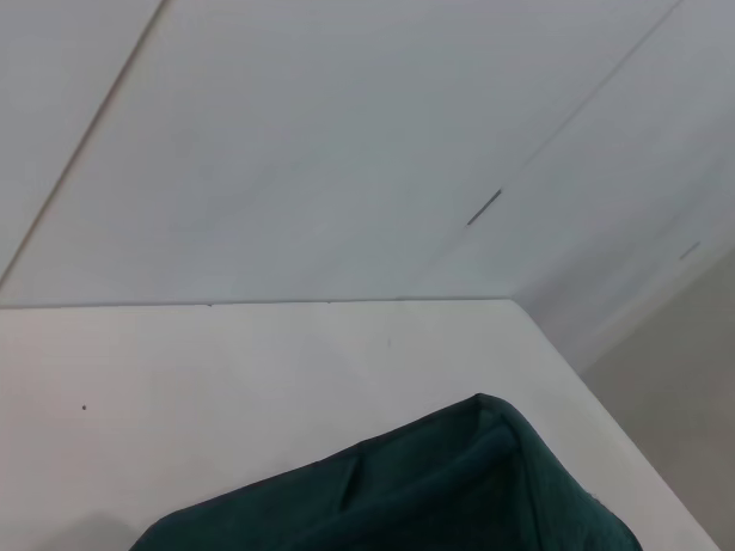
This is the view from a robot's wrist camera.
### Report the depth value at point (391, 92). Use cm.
Close to 42.4 cm.

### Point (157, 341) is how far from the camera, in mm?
Estimated at 452 mm.

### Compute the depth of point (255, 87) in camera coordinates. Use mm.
Maybe 360 mm.

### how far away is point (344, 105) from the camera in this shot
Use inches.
It's roughly 16.1 in from the lens.

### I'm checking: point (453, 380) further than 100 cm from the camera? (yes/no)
no

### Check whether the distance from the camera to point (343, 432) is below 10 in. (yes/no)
no

